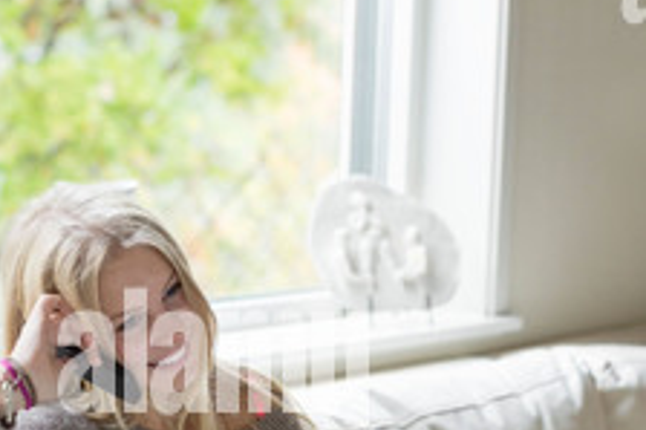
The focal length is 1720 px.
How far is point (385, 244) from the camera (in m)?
2.832
